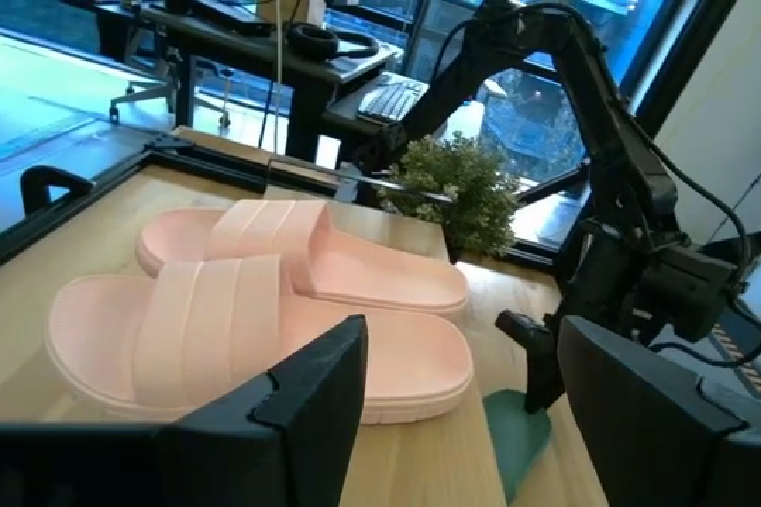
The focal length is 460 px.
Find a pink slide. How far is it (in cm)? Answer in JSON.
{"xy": [158, 342], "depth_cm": 22.5}
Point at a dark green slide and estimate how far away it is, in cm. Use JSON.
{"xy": [517, 428], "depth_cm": 48.9}
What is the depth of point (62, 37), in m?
2.996
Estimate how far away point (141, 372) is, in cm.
22.5
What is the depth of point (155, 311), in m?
0.230
